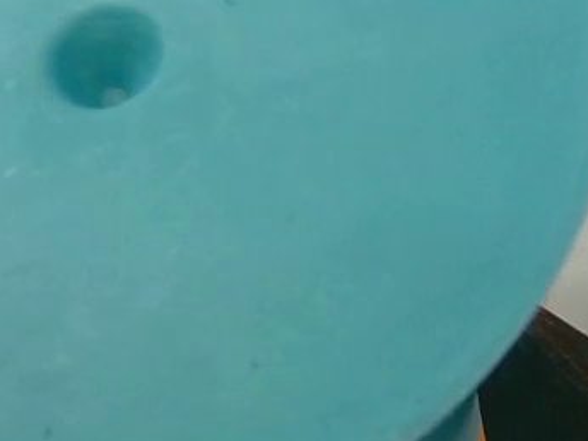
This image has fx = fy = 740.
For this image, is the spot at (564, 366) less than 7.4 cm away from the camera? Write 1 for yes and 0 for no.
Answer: 0
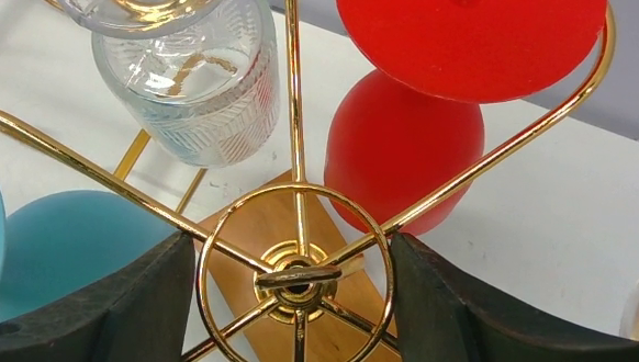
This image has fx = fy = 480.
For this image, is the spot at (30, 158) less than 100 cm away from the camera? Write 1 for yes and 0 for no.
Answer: 1
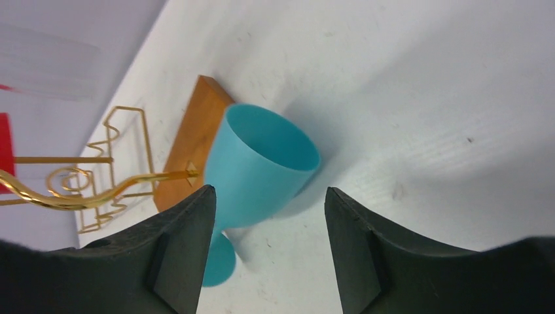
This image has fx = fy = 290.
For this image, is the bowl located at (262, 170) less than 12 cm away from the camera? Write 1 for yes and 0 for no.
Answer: 0
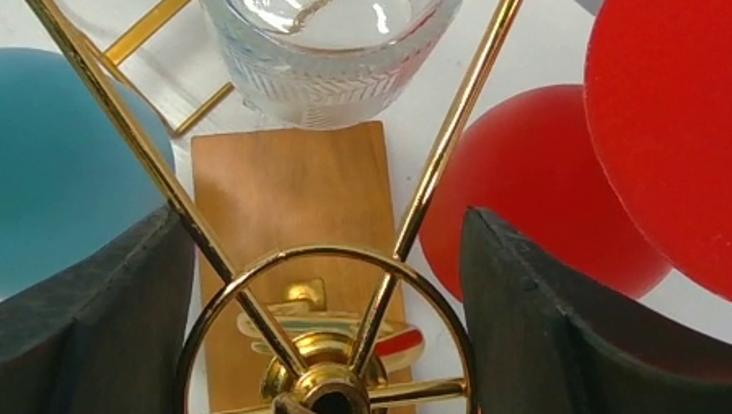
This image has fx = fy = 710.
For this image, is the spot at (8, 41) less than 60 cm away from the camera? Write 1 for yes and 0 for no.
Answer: 1
